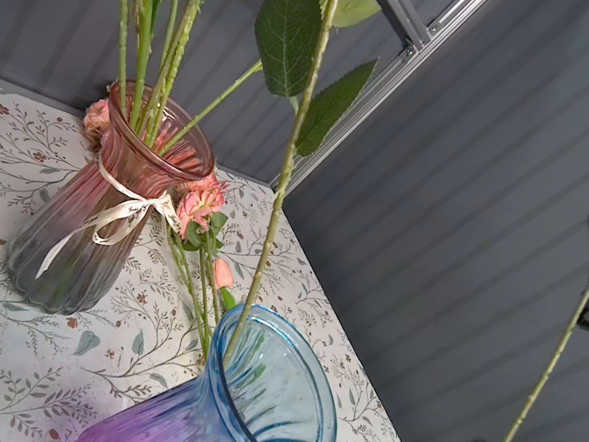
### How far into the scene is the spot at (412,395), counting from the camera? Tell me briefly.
Roughly 806 mm.

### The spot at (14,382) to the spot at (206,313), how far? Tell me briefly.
Looks like 237 mm.

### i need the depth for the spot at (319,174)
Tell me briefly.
Depth: 1016 mm.

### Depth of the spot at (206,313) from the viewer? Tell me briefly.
523 mm or so.

